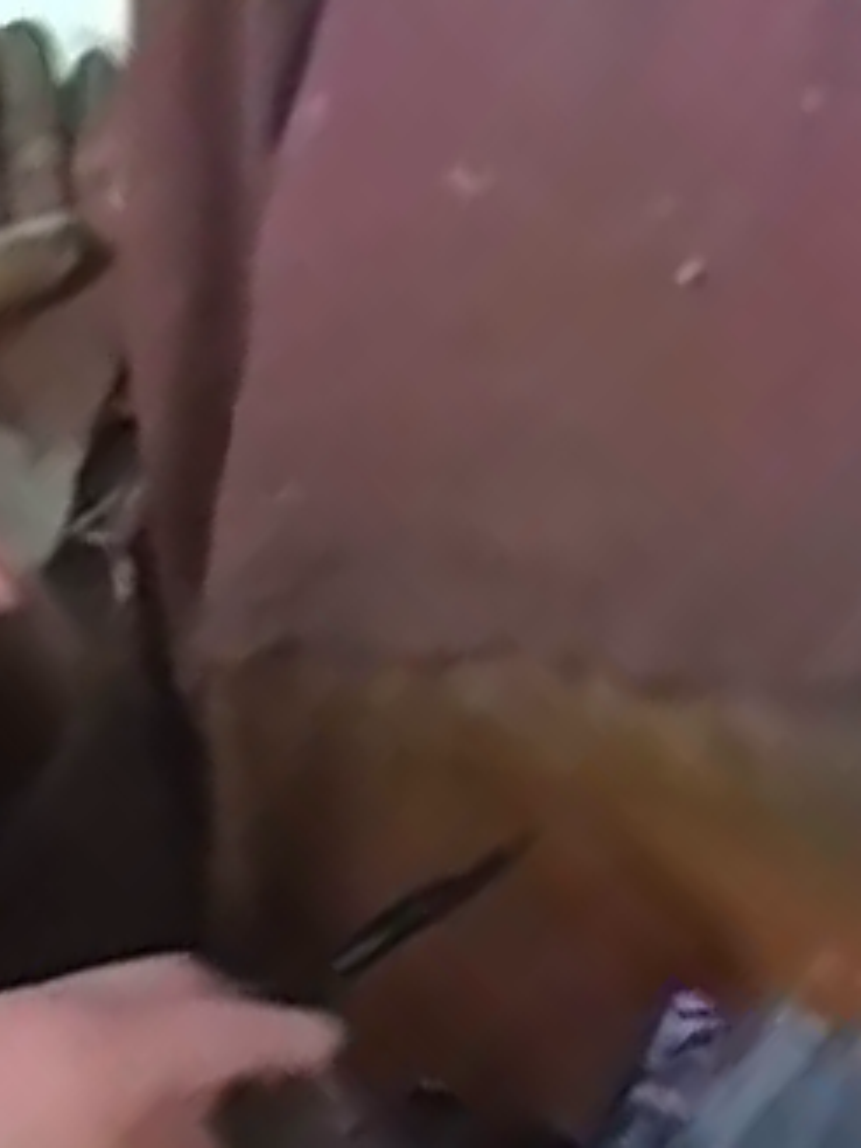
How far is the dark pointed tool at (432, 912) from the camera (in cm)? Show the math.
Edge pixels: (331, 969), (534, 834)
Actual size across the view ~ 6.1 cm
Apparent size = sqrt((534 - 331)**2 + (969 - 834)**2) = 244 px
Focal length ~ 1940 px
Depth = focal length * actual size / apparent size = 1940 * 6.1 / 244 = 48.5 cm
